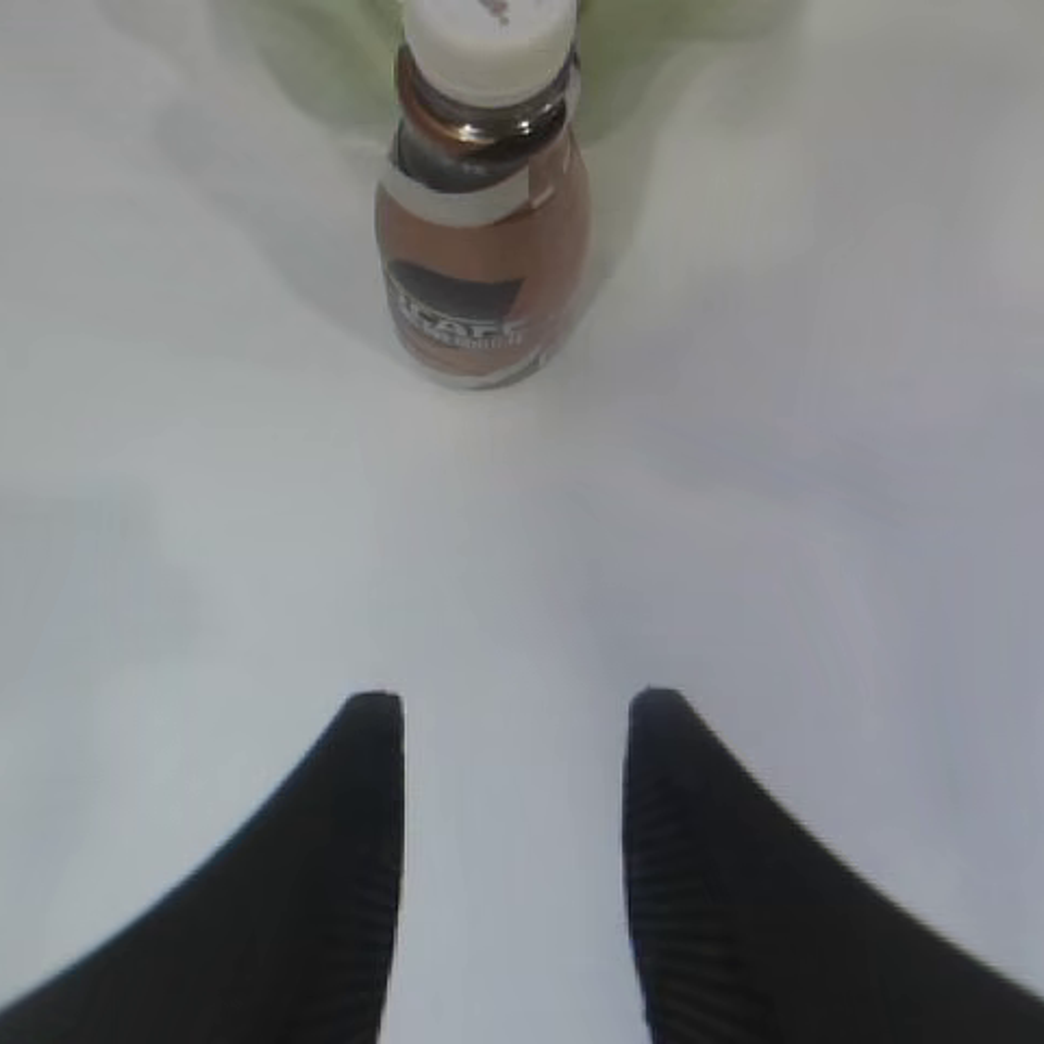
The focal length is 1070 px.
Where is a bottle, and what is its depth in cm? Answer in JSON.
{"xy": [481, 194], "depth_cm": 23.8}
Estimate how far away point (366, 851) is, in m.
0.093
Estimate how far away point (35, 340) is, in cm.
35.2
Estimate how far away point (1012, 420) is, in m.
0.353
